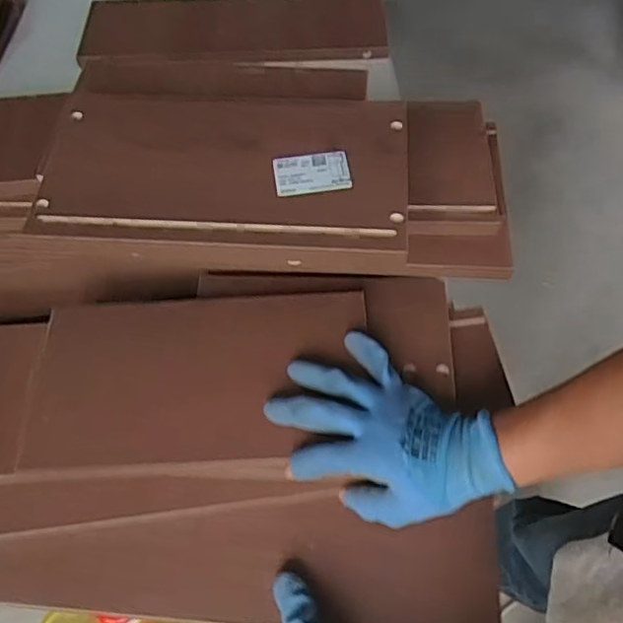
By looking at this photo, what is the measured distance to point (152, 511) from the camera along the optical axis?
1.717ft

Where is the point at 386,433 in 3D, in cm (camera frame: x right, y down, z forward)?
(6.0, 9.6, 48.5)

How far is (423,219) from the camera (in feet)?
1.88

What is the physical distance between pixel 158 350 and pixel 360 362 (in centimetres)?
19.0

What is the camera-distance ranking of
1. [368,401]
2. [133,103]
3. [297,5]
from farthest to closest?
[297,5], [133,103], [368,401]

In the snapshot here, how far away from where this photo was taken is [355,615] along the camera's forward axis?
494 mm

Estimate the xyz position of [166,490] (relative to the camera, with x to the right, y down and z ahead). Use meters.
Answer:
(-0.125, 0.154, 0.528)

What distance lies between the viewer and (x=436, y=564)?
0.50 metres

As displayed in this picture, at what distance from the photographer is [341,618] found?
0.49m

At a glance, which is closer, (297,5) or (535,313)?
(297,5)

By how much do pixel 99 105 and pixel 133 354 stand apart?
0.23 m

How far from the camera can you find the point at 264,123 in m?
0.53

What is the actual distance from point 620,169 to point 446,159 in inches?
57.70

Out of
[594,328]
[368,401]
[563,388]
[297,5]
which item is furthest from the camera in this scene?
[594,328]

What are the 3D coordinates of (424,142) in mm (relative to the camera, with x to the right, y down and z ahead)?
(114, -171, 621)

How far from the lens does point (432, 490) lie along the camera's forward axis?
476 millimetres

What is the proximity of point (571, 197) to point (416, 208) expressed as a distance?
137.0 cm

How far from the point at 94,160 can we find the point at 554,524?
2.175ft

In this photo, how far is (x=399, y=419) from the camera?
494 mm

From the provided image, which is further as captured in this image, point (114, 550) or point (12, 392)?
point (12, 392)

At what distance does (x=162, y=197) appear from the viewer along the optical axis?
19.67 inches

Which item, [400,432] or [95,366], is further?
[95,366]

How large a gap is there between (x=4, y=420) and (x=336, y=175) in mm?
373
